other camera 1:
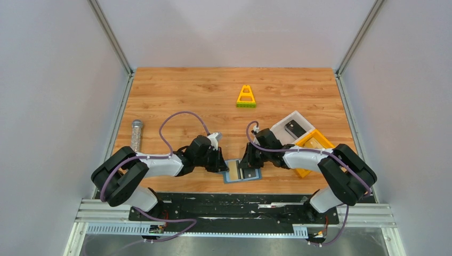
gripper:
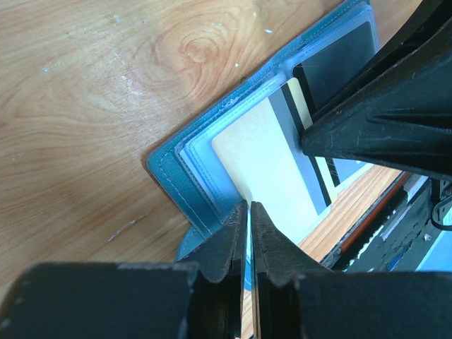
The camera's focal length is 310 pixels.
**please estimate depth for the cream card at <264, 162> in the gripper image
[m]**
0.152 meters.

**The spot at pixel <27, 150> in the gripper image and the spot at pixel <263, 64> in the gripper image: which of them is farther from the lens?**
The spot at pixel <263, 64> in the gripper image.

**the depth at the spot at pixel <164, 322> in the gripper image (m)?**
0.031 meters.

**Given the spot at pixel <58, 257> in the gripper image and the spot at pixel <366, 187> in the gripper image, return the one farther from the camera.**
The spot at pixel <366, 187> in the gripper image.

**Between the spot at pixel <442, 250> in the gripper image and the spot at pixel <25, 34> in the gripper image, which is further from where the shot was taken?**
The spot at pixel <442, 250> in the gripper image.

